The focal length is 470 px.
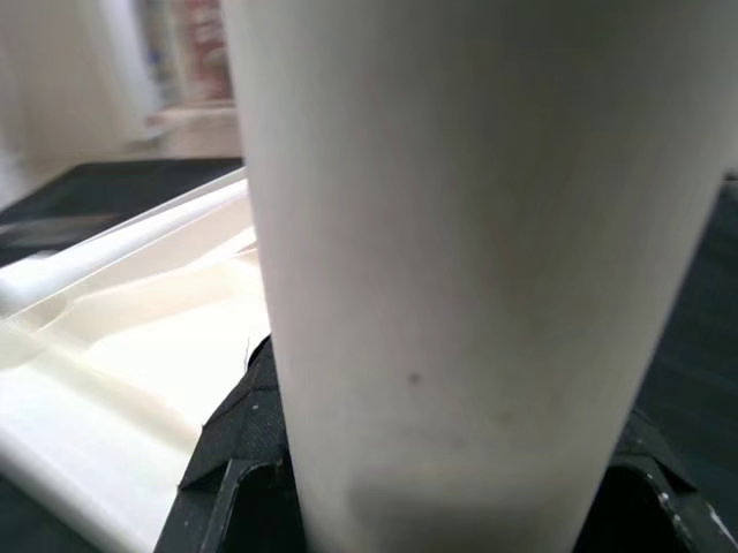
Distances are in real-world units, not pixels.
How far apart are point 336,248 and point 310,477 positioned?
3.0cm

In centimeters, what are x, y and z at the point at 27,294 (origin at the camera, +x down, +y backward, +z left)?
(1.3, -25.9, 19.2)

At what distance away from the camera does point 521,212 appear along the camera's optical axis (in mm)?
43

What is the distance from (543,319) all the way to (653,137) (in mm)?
20

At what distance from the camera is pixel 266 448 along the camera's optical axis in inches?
2.37

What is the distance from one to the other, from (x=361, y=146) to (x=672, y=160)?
0.03m

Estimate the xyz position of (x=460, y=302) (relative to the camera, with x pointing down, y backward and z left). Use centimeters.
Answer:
(0.3, -4.8, -0.9)

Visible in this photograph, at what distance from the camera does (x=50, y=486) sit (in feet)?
0.60

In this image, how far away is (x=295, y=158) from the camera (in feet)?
0.16

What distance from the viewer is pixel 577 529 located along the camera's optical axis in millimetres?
63

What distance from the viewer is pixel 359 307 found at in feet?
0.17

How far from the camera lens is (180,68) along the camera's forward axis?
832 mm

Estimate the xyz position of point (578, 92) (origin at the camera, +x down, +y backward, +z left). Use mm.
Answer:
(-15, -39, -17)

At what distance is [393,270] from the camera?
0.05m

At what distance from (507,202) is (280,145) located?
0.077ft

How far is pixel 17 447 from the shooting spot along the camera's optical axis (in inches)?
7.61
